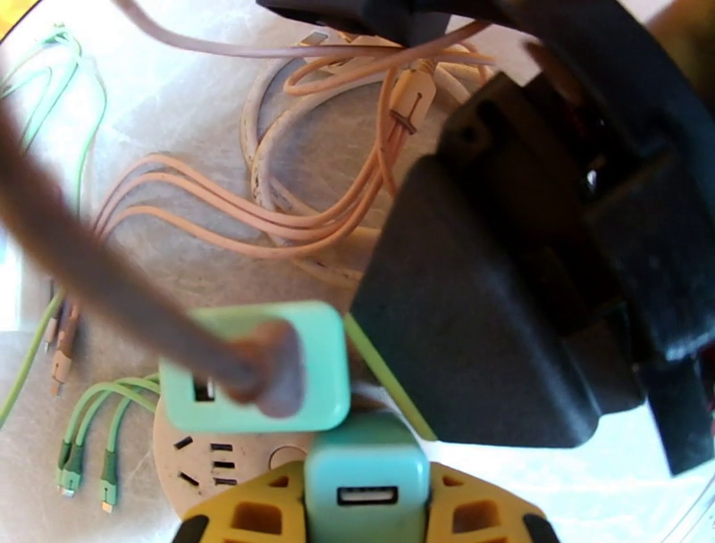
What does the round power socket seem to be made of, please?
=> It seems to be made of plastic.
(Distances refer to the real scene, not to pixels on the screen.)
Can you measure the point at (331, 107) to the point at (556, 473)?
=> roughly 19.6 cm
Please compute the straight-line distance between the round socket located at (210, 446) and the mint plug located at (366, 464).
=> roughly 6.5 cm
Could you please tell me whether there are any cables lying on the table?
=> Yes, there are several cables lying on the table.
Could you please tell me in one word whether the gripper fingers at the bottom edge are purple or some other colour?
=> Yellow
